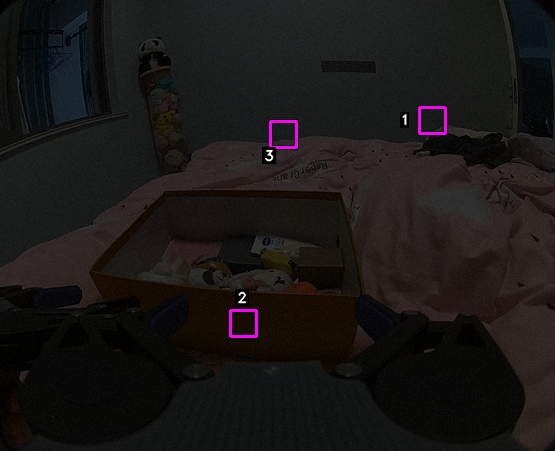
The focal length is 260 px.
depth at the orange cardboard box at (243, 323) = 24 cm
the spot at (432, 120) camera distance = 165 cm
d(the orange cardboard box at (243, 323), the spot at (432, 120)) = 215 cm
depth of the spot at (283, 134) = 193 cm
